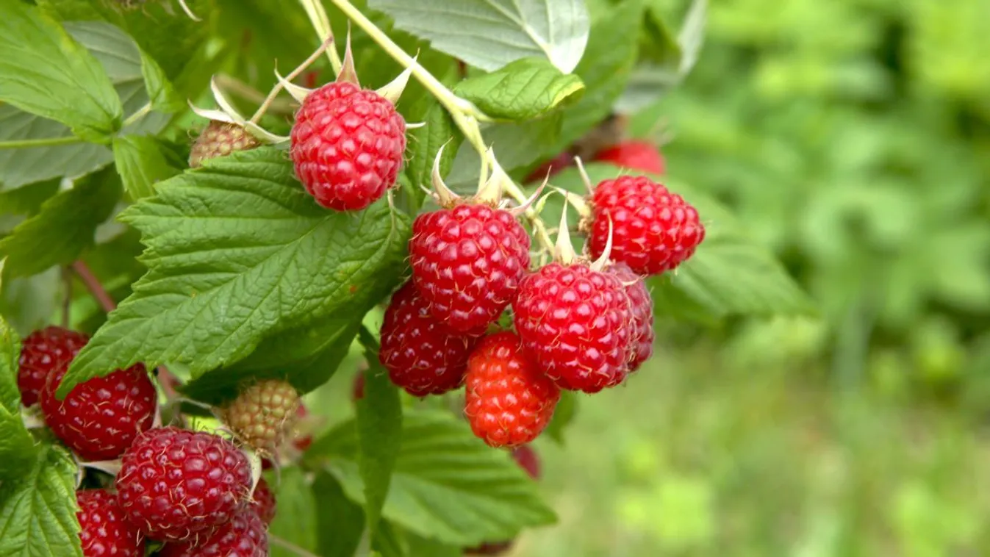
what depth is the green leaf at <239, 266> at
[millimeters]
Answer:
260
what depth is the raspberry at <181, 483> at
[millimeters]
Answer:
251
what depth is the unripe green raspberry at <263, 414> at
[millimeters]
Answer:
270
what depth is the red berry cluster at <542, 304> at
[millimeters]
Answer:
255
